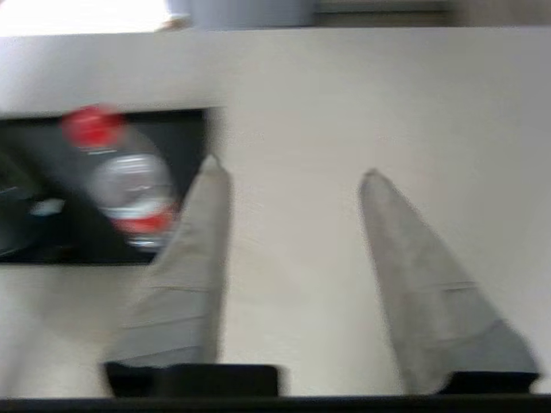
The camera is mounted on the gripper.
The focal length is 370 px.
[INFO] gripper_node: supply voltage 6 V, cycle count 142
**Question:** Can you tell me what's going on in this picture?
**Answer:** Two pale, tapered gripper fingers reach over a light surface, with a blurry clear bottle with a red cap lying in a black area on the left.

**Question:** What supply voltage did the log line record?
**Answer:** 6 V

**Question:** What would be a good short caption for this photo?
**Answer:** A gripper's view of a pale tabletop with a bottle off to the left.

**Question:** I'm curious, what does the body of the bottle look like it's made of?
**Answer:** Clear plastic, it seems

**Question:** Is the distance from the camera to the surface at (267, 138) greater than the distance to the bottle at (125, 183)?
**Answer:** yes

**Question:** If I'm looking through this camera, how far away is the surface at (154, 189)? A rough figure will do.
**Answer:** I'd estimate 381 millimeters.

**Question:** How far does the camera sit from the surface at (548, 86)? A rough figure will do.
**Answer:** Roughly 558 millimeters from the viewpoint.

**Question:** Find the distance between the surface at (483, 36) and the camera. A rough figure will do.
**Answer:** It's 618 millimeters away.

